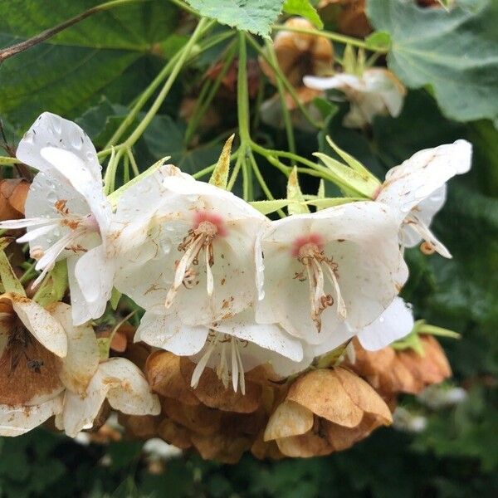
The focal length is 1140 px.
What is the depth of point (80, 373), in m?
0.235
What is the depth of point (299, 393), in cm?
24.6
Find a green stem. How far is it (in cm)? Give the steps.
Pixel: (168, 83)
Edges: (129, 146), (207, 20)
Span in pixels = √((207 − 129)² + (146 − 20)²) = 148 px
True span ≈ 3.5 cm
Distance = focal length × true span / span in pixels = 1140 × 3.5 / 148 = 27.0 cm
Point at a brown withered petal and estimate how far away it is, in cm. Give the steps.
Pixel: (221, 393)
Edges: (182, 373), (257, 407)
Span in pixels = √((257 − 182)² + (407 − 373)²) = 82 px
True span ≈ 1.8 cm
Distance = focal length × true span / span in pixels = 1140 × 1.8 / 82 = 25.0 cm
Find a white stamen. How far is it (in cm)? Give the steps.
Pixel: (319, 283)
Edges: (309, 242), (319, 330)
Span in pixels = √((319 − 309)² + (330 − 242)²) = 89 px
True span ≈ 1.8 cm
Distance = focal length × true span / span in pixels = 1140 × 1.8 / 89 = 23.1 cm
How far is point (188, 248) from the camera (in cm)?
22.6
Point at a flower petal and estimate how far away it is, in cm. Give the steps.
Pixel: (76, 351)
Edges: (67, 305), (83, 392)
Span in pixels = √((83 − 67)² + (392 − 305)²) = 88 px
True span ≈ 1.8 cm
Distance = focal length × true span / span in pixels = 1140 × 1.8 / 88 = 23.3 cm
